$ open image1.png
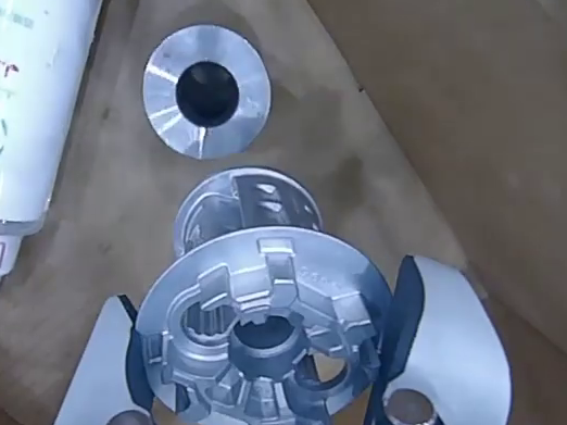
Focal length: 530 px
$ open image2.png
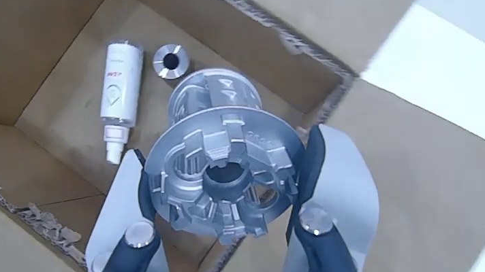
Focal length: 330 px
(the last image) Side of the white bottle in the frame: left.
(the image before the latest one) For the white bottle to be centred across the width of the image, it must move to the right.
